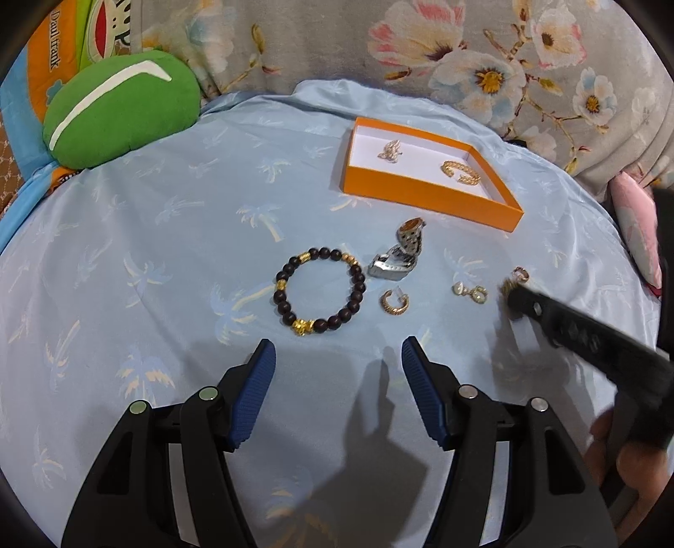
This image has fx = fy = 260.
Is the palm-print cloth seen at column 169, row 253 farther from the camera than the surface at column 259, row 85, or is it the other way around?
surface at column 259, row 85
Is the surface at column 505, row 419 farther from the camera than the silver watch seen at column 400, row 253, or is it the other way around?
silver watch seen at column 400, row 253
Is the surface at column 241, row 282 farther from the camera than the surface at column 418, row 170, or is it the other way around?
surface at column 418, row 170
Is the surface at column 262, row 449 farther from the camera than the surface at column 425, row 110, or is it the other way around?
surface at column 425, row 110
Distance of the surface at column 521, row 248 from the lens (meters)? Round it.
0.24
